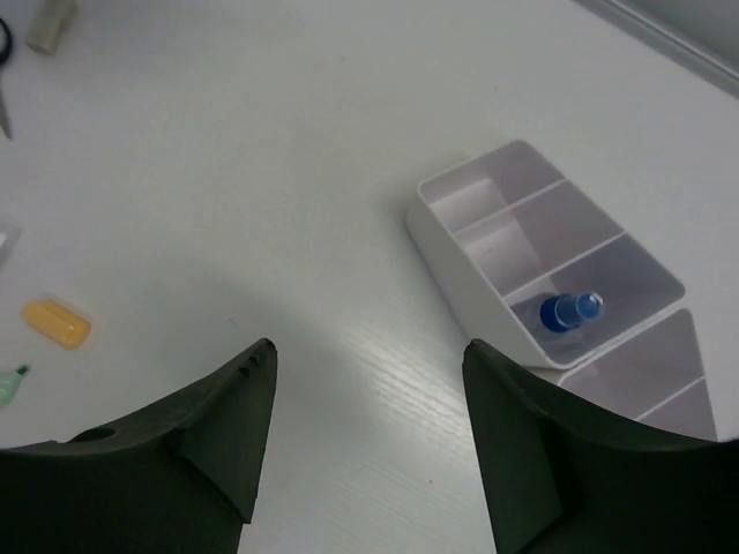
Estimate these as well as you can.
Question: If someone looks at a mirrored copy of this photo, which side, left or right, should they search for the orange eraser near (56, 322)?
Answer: right

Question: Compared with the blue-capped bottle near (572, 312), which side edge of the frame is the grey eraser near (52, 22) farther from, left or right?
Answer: right

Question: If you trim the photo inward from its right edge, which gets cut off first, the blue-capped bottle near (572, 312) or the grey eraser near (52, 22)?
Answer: the blue-capped bottle

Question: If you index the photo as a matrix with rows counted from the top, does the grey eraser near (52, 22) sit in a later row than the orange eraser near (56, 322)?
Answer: no

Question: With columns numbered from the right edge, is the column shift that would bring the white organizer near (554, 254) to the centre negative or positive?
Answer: positive

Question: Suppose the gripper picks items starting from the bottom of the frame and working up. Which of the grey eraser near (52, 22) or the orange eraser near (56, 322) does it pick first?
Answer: the orange eraser

